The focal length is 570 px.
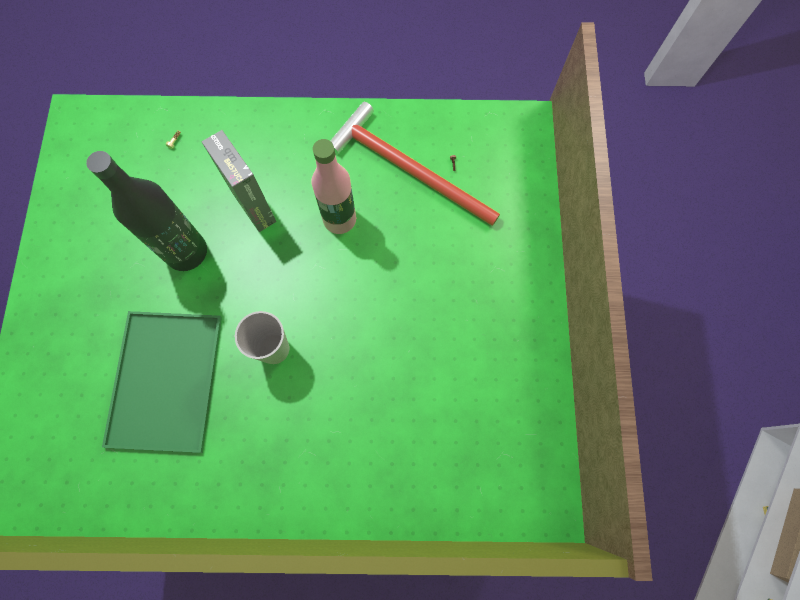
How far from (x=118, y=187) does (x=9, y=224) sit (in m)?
1.601

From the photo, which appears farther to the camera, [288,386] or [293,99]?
[293,99]

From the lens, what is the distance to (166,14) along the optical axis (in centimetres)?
224.3

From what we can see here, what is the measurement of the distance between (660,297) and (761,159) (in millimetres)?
687

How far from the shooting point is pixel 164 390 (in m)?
0.919

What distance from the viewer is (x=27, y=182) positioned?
2.030m

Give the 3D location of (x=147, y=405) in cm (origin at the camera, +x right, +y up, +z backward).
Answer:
(-40.7, -17.0, -91.2)

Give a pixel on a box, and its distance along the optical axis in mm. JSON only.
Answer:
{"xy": [239, 180], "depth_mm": 841}

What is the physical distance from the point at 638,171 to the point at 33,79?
2293 millimetres

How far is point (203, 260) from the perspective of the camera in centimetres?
98.6

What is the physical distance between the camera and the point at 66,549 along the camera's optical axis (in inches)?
28.66

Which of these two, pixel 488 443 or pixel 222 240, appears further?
pixel 222 240

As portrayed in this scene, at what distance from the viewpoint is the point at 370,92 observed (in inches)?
84.44

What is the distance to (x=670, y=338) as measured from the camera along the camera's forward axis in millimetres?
1879

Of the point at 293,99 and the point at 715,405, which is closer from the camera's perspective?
the point at 293,99

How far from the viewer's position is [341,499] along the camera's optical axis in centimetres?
87.5

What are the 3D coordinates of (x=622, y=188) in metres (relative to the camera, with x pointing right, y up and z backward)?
(0.800, 0.401, -2.035)

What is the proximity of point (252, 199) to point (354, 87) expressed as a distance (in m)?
1.411
